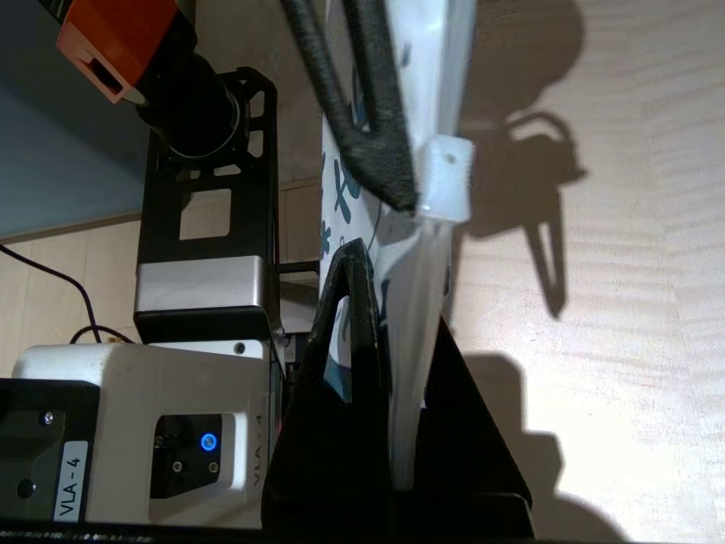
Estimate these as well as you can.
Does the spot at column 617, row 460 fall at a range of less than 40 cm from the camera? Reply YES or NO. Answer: YES
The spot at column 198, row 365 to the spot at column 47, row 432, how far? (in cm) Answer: Roughly 12.6 cm
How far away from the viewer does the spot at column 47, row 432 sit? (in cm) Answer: Roughly 21.6 cm
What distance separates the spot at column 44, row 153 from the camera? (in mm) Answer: Roughly 1012 mm
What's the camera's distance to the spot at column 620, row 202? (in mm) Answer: Roughly 287 mm
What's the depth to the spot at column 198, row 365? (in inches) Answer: Roughly 13.3 in
